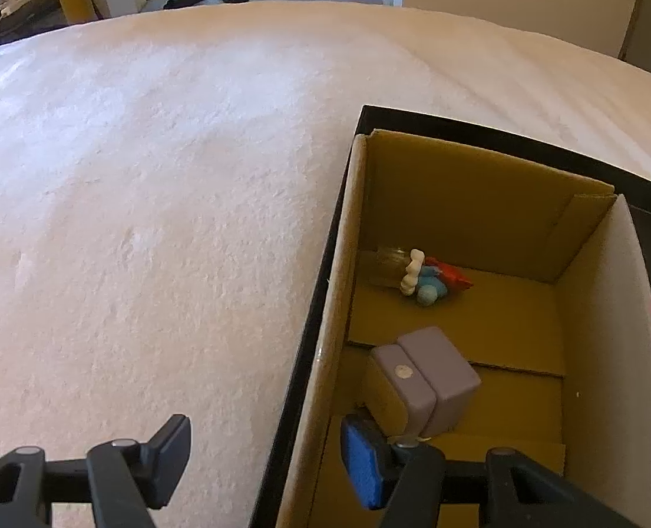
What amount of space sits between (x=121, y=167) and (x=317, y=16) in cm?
38.5

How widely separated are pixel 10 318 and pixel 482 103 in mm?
481

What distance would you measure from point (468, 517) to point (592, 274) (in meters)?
0.148

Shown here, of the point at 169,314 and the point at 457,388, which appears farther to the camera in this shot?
the point at 169,314

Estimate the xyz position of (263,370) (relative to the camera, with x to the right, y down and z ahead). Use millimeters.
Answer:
(-34, 60, 239)

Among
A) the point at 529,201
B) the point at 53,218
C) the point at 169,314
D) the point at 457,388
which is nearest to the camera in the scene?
the point at 457,388

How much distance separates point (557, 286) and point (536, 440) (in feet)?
0.343

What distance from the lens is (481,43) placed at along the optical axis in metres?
0.531

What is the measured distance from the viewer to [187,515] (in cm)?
18.9

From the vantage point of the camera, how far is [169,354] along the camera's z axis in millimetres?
243

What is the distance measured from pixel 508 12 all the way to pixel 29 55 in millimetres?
1511

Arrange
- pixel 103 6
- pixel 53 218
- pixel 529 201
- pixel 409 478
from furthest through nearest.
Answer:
pixel 103 6, pixel 53 218, pixel 529 201, pixel 409 478

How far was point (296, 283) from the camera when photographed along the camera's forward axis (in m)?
0.275

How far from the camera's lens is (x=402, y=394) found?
0.599 ft

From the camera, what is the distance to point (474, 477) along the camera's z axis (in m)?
0.087

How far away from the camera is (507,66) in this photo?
0.493 m

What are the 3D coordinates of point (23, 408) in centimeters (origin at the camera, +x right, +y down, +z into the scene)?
(-18.9, 8.7, 21.7)

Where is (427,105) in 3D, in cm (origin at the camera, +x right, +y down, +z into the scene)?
(10.6, -16.1, 41.6)

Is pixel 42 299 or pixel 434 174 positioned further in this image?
pixel 42 299

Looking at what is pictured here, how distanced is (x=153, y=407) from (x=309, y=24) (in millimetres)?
528

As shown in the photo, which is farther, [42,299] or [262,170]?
[262,170]

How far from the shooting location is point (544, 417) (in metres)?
0.219

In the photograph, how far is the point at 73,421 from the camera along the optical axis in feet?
0.705
